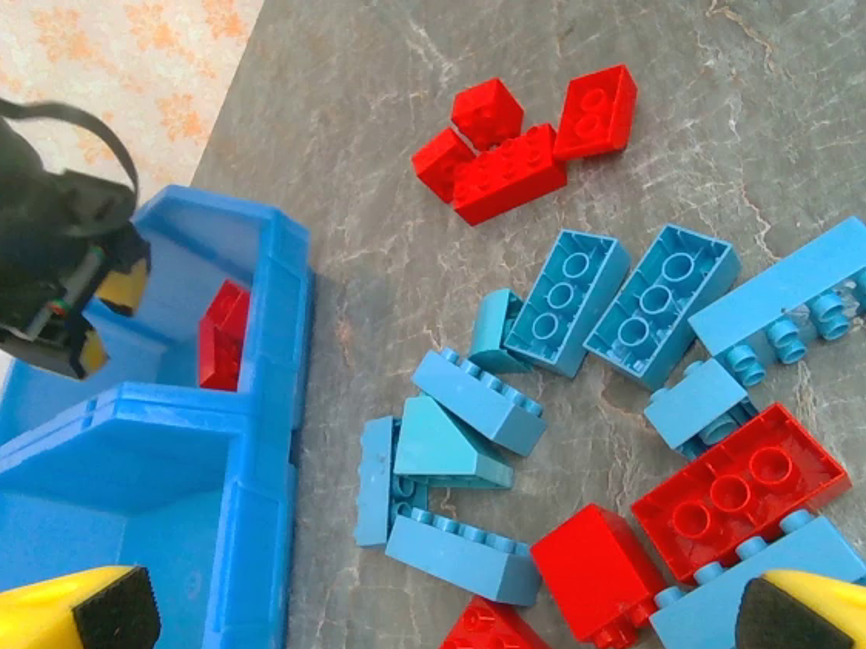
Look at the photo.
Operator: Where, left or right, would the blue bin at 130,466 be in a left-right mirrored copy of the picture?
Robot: Right.
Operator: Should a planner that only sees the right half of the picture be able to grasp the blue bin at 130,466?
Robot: No.
